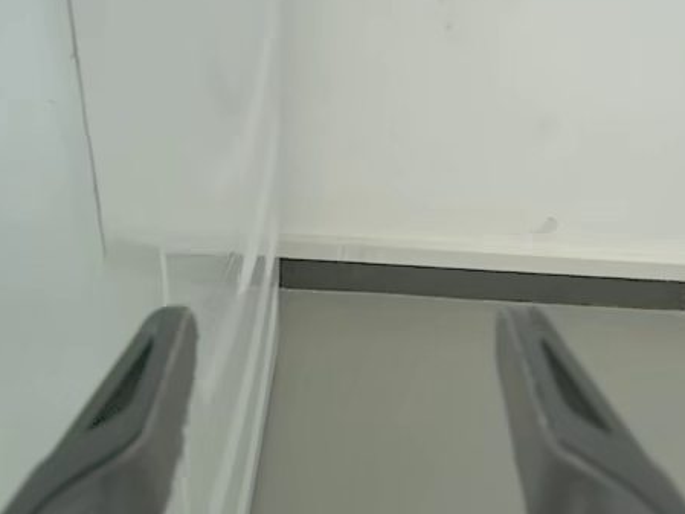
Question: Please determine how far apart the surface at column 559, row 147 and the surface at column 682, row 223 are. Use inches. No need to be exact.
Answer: 7 inches

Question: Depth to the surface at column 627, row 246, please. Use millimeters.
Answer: 882 millimeters

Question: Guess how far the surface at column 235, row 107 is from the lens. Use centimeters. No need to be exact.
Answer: 44 centimeters

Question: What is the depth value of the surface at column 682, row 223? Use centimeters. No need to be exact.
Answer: 86 centimeters

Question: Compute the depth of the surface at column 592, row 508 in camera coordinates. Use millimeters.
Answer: 81 millimeters

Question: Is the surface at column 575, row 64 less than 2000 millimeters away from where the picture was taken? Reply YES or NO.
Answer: YES

